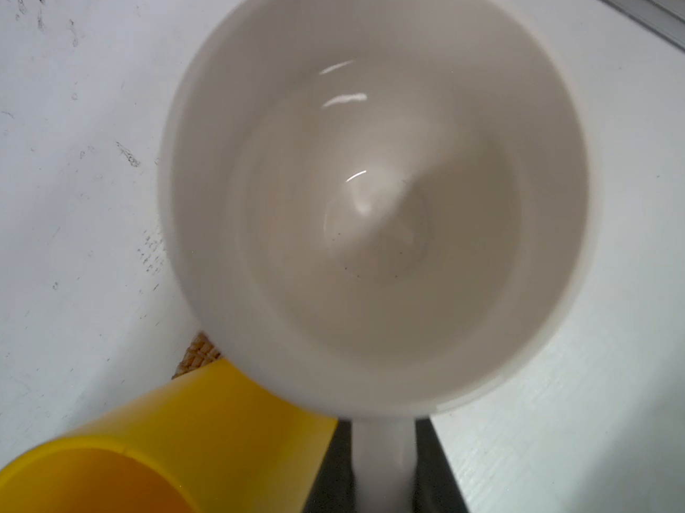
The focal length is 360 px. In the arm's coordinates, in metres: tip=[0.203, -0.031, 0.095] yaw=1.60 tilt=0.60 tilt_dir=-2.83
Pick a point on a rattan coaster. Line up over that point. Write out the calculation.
Rattan coaster: at (198, 353)
Where the gripper would land: (380, 426)
Offset right in the image ~ -0.112 m
Offset up in the image ~ -0.003 m
Image right, in the arm's axes = (cos(yaw), sin(yaw)) = (cos(1.60), sin(1.60)) = (-0.029, 1.000)
Image up, in the arm's axes = (-sin(yaw), cos(yaw)) = (-1.000, -0.029)
Move = offset right * image right + offset up * image up = -0.112 * (-0.029, 1.000) + (-0.003) * (-1.000, -0.029) = (0.006, -0.112) m
New position = tip + move = (0.203, -0.031) + (0.006, -0.112) = (0.209, -0.143) m
Distance to move = sqrt(0.006**2 + (-0.112)**2) = 0.112 m
Lined up before moving (within 0.02 m)? 0.112 >= 0.02, so no
